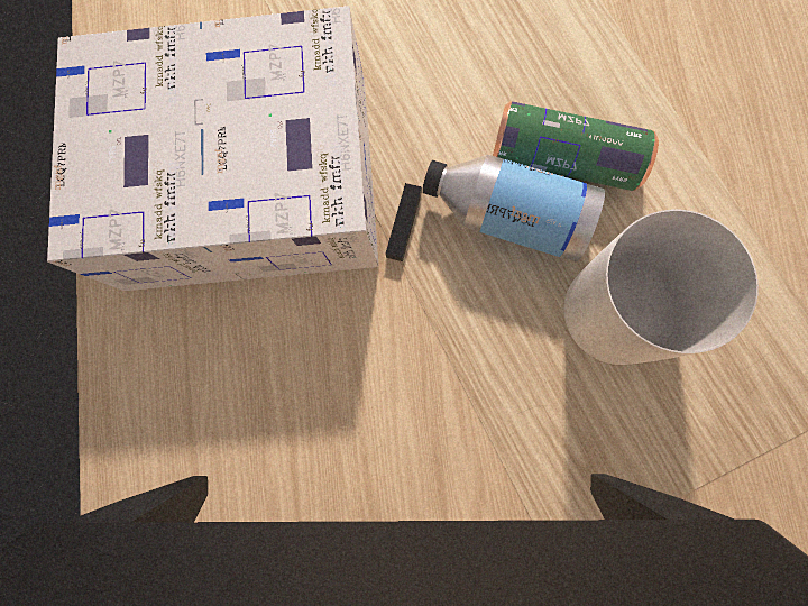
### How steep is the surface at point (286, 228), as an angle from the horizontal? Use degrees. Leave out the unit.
0

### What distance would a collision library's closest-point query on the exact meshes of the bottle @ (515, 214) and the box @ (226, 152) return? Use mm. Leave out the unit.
46

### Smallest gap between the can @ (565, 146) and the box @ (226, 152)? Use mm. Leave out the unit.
113

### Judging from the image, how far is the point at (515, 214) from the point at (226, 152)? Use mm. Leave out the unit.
234

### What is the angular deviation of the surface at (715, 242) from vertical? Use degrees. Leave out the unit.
0

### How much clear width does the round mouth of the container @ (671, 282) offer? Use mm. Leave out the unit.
96

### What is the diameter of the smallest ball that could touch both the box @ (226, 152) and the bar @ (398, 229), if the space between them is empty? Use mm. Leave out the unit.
7

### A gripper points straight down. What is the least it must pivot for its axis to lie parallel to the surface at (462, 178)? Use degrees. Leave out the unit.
55

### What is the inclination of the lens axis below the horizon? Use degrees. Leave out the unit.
79

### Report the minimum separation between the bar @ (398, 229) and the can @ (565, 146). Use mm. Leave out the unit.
70

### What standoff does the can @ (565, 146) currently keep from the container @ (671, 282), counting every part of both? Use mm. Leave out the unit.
58

